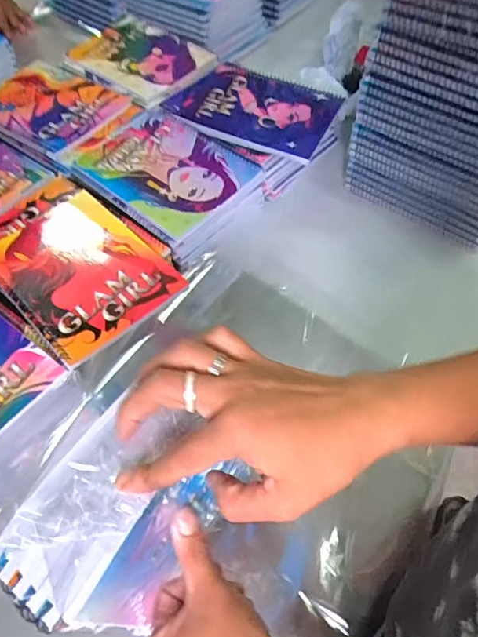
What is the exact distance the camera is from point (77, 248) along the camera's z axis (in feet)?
1.728

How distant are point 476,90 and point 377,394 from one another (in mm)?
368

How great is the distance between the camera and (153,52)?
2.471 ft

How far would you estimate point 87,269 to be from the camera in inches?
19.94

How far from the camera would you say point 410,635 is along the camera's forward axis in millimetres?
283

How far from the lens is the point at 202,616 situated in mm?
281

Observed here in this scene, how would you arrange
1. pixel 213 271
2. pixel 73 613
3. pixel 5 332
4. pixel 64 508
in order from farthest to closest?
1. pixel 213 271
2. pixel 5 332
3. pixel 64 508
4. pixel 73 613

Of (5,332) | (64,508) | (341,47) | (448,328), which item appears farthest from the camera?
(341,47)

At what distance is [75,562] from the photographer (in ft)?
0.789

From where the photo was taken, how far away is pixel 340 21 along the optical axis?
0.738 m

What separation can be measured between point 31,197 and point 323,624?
1.813 feet

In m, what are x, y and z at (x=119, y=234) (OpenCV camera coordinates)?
(-0.134, -0.094, 0.534)

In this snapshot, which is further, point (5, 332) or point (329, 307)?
point (329, 307)

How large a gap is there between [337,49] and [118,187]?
1.472 ft

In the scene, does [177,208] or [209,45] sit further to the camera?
[209,45]

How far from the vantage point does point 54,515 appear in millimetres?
251

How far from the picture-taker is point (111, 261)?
1.687ft

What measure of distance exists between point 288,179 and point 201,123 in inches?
5.43

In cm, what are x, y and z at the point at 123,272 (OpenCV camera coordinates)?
(-12.3, -4.9, 50.4)

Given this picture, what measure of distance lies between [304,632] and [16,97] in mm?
750

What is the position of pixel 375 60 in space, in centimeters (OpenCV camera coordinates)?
(14.7, -27.8, 51.4)

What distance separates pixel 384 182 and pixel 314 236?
11.4cm

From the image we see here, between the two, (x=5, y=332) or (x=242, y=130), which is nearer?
(x=5, y=332)
